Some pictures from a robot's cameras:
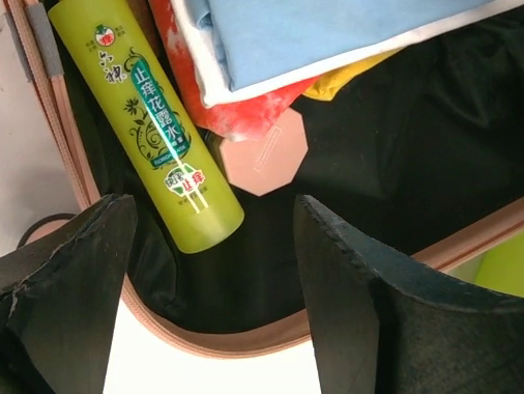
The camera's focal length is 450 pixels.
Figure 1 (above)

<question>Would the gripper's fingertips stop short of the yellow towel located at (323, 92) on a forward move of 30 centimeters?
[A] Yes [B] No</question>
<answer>[B]</answer>
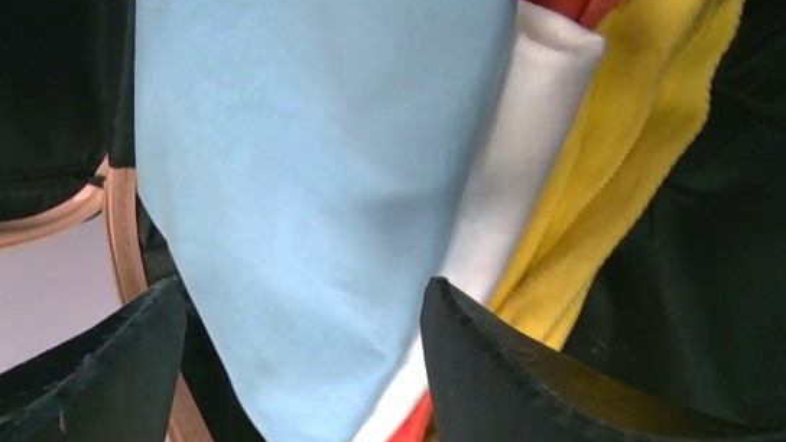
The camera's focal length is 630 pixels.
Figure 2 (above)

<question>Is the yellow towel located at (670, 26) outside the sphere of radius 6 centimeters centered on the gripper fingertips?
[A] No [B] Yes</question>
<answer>[B]</answer>
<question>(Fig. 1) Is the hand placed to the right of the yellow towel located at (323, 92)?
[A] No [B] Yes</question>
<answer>[A]</answer>
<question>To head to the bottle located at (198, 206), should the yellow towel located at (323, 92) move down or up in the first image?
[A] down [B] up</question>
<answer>[A]</answer>
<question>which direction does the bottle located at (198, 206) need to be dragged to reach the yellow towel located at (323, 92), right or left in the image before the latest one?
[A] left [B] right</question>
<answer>[B]</answer>
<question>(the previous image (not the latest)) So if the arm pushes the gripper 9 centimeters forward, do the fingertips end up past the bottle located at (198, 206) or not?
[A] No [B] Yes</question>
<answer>[B]</answer>
